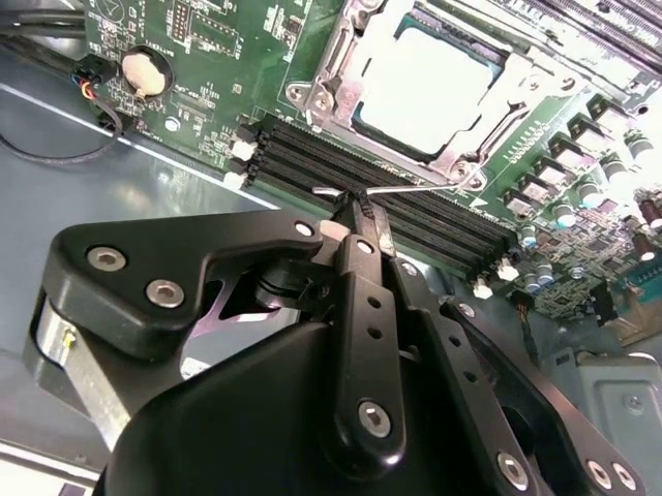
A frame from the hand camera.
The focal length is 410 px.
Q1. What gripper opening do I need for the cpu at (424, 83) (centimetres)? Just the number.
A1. 4.7

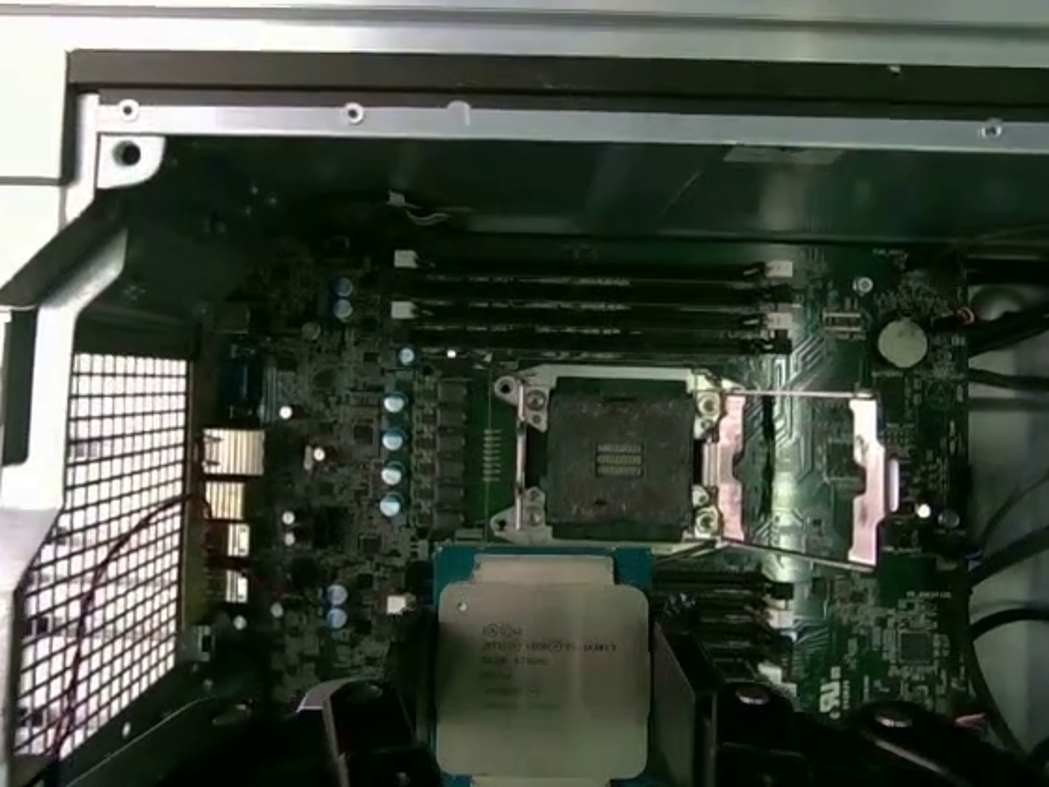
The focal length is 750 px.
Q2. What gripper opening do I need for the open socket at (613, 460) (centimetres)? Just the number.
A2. 7.1

